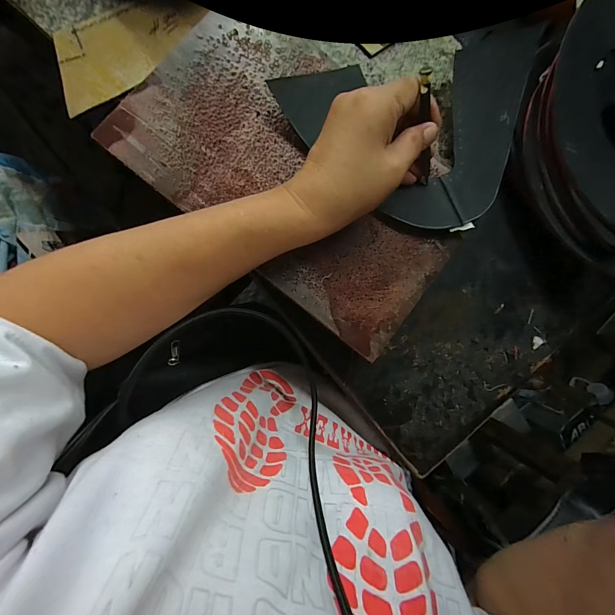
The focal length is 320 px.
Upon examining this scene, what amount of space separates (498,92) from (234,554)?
402mm

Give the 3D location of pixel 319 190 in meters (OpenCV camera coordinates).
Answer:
(0.008, -0.075, 0.204)

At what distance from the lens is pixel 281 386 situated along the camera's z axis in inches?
13.18

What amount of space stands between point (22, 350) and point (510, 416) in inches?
36.07

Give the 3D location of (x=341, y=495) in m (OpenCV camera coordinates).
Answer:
(0.024, 0.132, 0.224)

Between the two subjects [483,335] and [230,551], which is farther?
[483,335]

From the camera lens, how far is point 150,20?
268mm

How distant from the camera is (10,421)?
15.3 centimetres

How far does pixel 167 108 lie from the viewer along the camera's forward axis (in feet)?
0.825

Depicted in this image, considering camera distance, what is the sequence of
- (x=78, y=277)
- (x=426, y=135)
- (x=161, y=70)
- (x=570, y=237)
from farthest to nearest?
(x=570, y=237), (x=161, y=70), (x=426, y=135), (x=78, y=277)

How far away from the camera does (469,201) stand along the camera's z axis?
27.1cm

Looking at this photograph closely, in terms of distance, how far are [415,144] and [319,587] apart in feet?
0.899

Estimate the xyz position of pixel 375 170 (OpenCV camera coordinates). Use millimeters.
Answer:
(44, -88, 202)

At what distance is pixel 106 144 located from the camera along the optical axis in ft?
0.807

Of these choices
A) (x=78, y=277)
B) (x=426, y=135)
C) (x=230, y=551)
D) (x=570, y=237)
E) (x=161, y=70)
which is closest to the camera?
(x=230, y=551)

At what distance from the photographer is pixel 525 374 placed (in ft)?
1.046

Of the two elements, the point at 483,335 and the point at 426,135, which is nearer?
the point at 426,135

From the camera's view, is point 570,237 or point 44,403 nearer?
point 44,403

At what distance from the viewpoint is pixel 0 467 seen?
13.9 centimetres

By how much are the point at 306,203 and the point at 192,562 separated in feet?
0.654

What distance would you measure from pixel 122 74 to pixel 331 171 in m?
0.208

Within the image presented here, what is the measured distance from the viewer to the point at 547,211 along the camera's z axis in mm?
300
